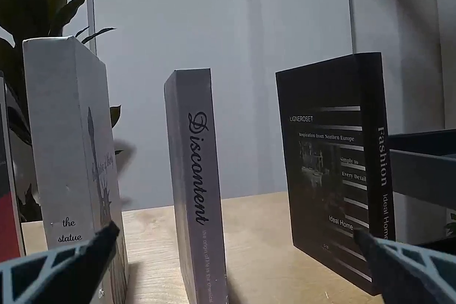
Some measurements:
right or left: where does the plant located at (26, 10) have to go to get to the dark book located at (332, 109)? Right.
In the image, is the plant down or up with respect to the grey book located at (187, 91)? Up.
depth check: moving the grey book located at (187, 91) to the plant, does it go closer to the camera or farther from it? Farther.
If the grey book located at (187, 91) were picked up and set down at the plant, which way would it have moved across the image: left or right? Left.
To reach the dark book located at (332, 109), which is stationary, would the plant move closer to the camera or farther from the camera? Closer.
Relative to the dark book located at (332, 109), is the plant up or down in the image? Up.
